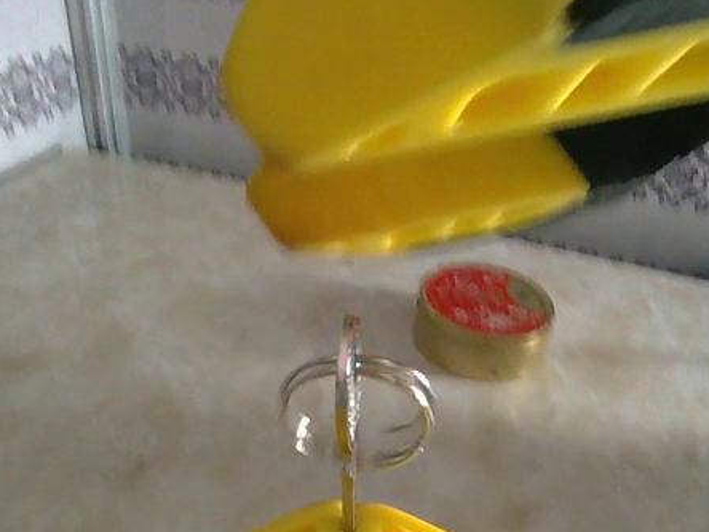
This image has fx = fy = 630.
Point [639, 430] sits 40 cm from the camera.
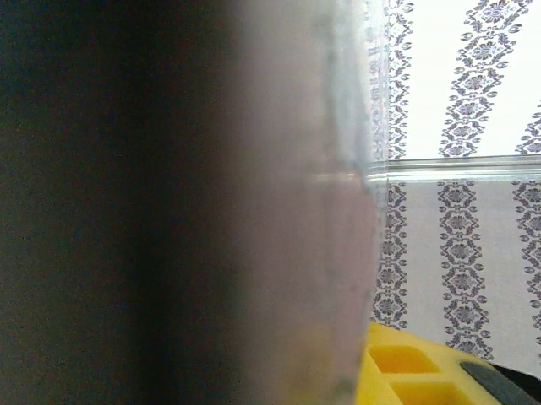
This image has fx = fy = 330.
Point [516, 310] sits 57 cm from the camera.
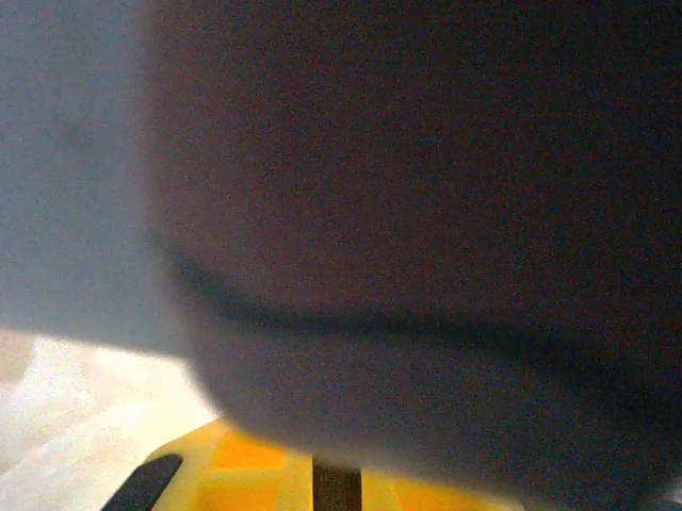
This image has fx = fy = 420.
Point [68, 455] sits 8 cm from the camera.
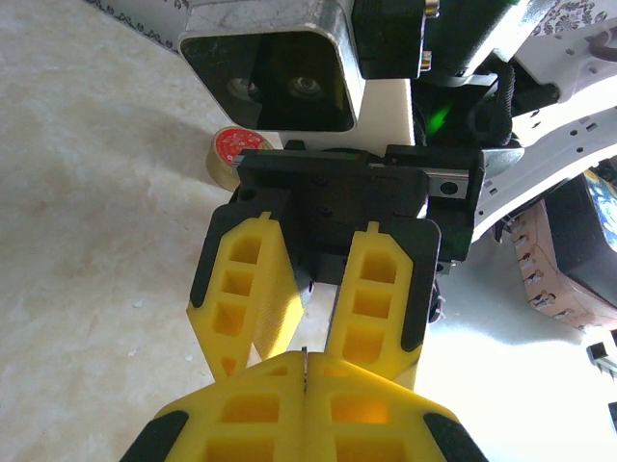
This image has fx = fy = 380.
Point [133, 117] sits 54 cm from the camera.
